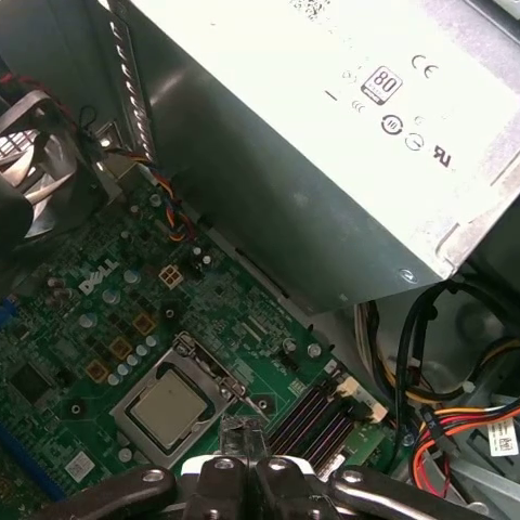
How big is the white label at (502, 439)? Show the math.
True size ≈ 1.7 cm
Opposite edges: (499, 422), (505, 455)
Size in pixels = √((505 - 499)² + (455 - 422)²) = 34 px
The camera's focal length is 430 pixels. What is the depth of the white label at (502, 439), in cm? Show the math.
Depth = focal length × true size / size in pixels = 430 × 1.7 / 34 = 21.5 cm
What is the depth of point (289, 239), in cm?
19.1
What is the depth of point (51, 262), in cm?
25.8
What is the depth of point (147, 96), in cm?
18.6
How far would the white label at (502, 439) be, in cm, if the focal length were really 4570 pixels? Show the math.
Depth = focal length × true size / size in pixels = 4570 × 1.7 / 34 = 228.5 cm
